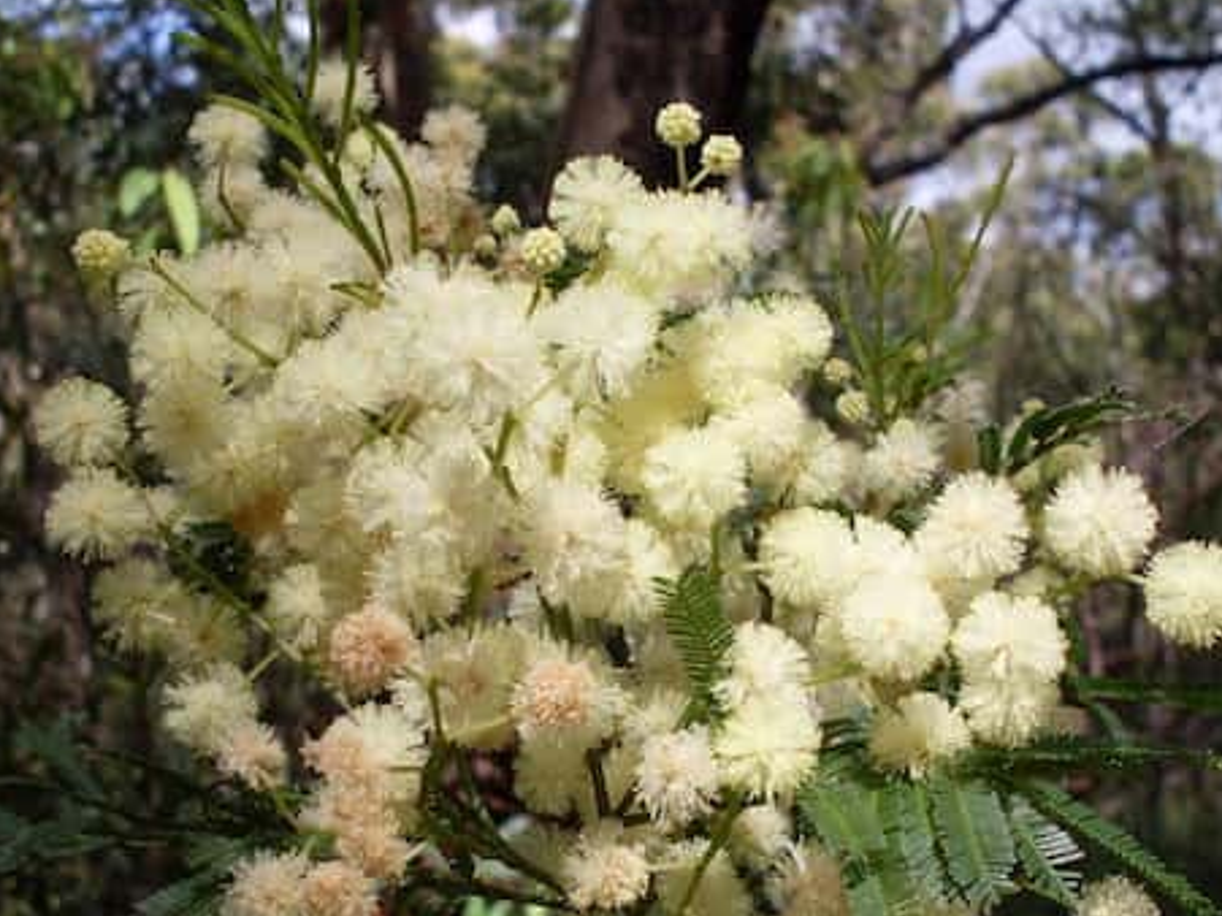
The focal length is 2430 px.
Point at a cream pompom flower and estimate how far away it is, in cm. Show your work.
Location: (1009, 640)
Endpoints: (952, 635), (1066, 646)
Size in the image = sqrt((1066 - 952)^2 + (646 - 635)^2) = 115 px
True size: about 1.2 cm
Depth = focal length * true size / size in the image = 2430 * 1.2 / 115 = 25.4 cm
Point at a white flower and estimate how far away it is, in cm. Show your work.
Location: (678, 245)
Endpoints: (608, 253), (751, 237)
Size in the image = sqrt((751 - 608)^2 + (253 - 237)^2) = 144 px
True size: about 1.6 cm
Depth = focal length * true size / size in the image = 2430 * 1.6 / 144 = 27.0 cm
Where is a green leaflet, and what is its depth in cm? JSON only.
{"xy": [1109, 760], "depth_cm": 25.1}
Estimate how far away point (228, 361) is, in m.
0.275
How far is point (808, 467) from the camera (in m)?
0.274
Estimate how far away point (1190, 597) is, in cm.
25.6
